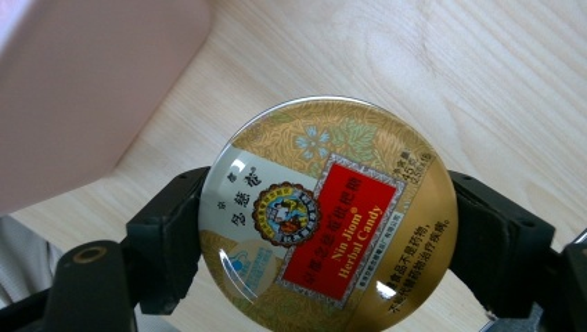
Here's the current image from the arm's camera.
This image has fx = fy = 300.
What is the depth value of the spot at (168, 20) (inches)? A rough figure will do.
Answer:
6 in
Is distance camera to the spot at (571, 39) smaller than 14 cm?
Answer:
No
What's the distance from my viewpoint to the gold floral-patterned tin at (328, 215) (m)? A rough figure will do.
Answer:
0.07 m
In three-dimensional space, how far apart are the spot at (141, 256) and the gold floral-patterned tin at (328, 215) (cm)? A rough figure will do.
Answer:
4 cm
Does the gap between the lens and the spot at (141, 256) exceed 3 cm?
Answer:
Yes
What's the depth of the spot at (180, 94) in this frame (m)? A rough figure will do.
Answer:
0.20 m
